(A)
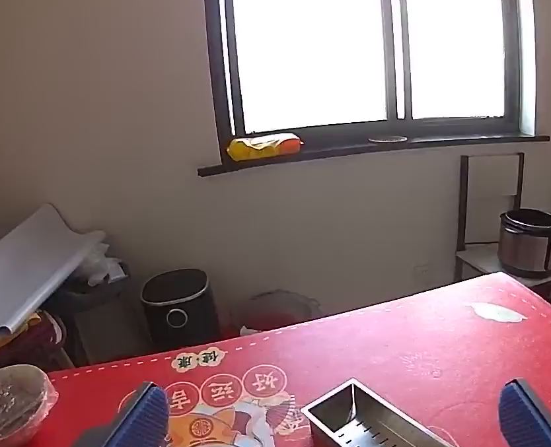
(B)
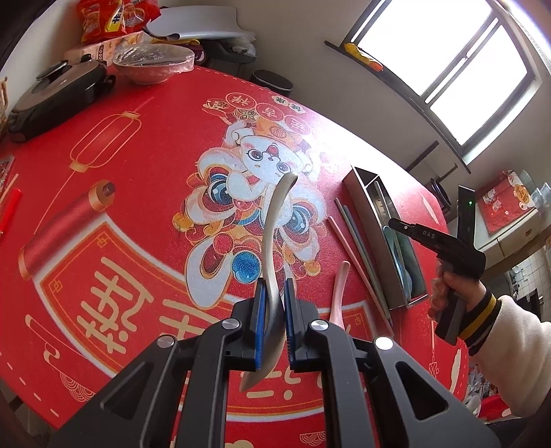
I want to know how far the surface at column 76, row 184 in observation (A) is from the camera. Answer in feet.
In camera coordinates, the surface at column 76, row 184 in observation (A) has a depth of 4.2 feet.
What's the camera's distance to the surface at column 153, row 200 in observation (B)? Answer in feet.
The surface at column 153, row 200 in observation (B) sits 0.7 feet from the camera.
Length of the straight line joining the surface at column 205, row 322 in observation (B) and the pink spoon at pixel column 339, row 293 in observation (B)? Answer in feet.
As the crow flies, the surface at column 205, row 322 in observation (B) to the pink spoon at pixel column 339, row 293 in observation (B) is 0.6 feet.
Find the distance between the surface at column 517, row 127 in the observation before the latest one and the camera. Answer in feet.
In camera coordinates, the surface at column 517, row 127 in the observation before the latest one has a depth of 5.6 feet.
